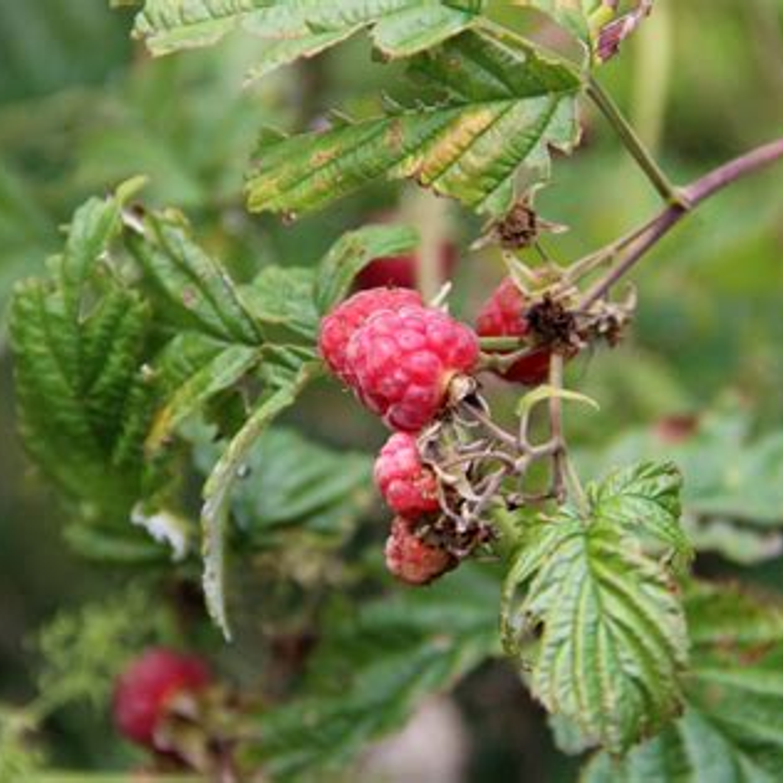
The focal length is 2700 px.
Give the true size of the raspberry cluster along its longest axis. (Unit: inches) -> 1.4 inches
I need the actual distance from the green leaf located at (85, 372) to the pale green leaf located at (439, 135), not the on-screen one. (Unit: inches) -> 2.5 inches
Not the length, the width: how wide is the raspberry located at (407, 363) in inches? -> 0.6 inches
